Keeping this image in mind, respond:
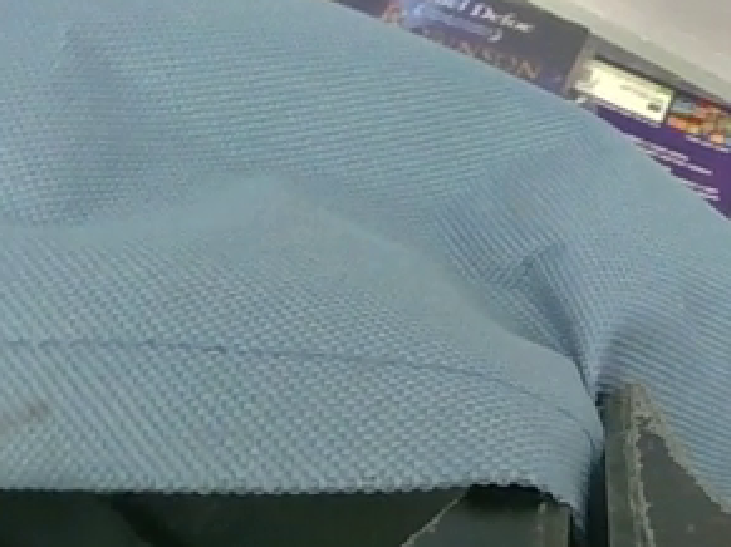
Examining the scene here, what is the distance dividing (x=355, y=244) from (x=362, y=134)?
2.7 cm

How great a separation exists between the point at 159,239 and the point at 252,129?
0.030m

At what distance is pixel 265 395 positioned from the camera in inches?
4.83

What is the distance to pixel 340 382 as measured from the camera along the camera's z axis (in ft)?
0.403

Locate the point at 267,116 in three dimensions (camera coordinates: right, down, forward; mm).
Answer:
(-13, -23, 165)

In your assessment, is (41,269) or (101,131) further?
(101,131)

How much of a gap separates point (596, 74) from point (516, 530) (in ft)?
1.927

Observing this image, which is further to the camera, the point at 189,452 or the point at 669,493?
the point at 189,452

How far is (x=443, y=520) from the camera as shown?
0.096 metres

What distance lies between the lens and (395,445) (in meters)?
0.117

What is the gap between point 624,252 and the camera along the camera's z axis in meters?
0.155

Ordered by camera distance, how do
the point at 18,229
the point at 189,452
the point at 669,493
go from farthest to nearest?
the point at 18,229, the point at 189,452, the point at 669,493

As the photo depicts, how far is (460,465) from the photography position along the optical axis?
11.5cm

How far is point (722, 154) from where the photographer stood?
616 millimetres

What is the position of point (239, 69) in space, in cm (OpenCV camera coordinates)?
(-1.7, -3.0, 16.9)

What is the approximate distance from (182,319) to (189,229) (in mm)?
17

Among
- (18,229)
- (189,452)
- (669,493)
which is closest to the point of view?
(669,493)

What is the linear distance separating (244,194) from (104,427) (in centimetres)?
4.2

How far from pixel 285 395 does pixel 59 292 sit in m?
0.029

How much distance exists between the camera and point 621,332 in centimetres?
14.5

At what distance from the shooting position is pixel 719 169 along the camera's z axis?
1.998 feet

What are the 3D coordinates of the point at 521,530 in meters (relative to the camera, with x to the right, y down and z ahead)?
(0.013, 0.022, 0.092)
